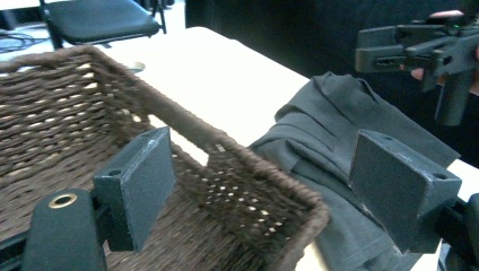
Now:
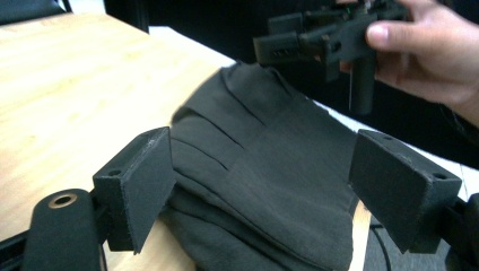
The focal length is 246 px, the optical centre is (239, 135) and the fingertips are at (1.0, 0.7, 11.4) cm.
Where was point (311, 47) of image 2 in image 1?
[419, 60]
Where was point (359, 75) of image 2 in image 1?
[454, 87]
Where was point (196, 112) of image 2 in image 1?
[299, 109]
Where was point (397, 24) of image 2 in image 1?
out of view
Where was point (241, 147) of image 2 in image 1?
[336, 138]
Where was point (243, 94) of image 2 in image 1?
[336, 98]
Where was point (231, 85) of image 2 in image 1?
[325, 90]
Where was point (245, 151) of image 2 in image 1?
[340, 141]
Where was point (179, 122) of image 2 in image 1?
[287, 115]
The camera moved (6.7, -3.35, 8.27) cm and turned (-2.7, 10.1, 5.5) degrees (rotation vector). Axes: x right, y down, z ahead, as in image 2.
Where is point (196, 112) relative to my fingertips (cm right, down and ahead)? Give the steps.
In image 1: (299, 109)
Lens distortion: small
Corrected for the turn = (299, 109) rotated by (2.7, -10.1, -5.5) degrees = (252, 95)
Disparity in x = 252 − 196 = 56 px
Pixels from centre = 252 − 239 = 13 px
Depth = (focal length × move right − pixels from centre × move ahead) ÷ disparity = (246 × 6.7 − 13 × 8.27) ÷ 56 = (1648.2 − 107.51) ÷ 56 = 1540.69 ÷ 56 = 27.5 cm
Right of the camera = (x − centre x) × depth ÷ focal length = (196 − 239) × 27.5 ÷ 246 = -4.8 cm
Down from the camera = (y − centre y) × depth ÷ focal length = (112 − 135) × 27.5 ÷ 246 = -2.6 cm
From the fingertips = (right, down, depth) − fingertips = (-4.8, -2.6, 27.5) − (1.0, 0.7, 11.4) = (-5.8, -3.3, 16.1) cm
Between the fingers? no
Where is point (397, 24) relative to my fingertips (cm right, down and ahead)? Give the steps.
In image 1: out of view, so can't triangulate
Depth by eye ≈ 19.4 cm
Right of the camera ≈ 12.6 cm
Down from the camera ≈ -8.9 cm
From the fingertips = (right, down, depth) − fingertips = (12.6, -8.9, 19.4) − (1.0, 0.7, 11.4) = (11.6, -9.6, 8.0) cm
Between the fingers? no
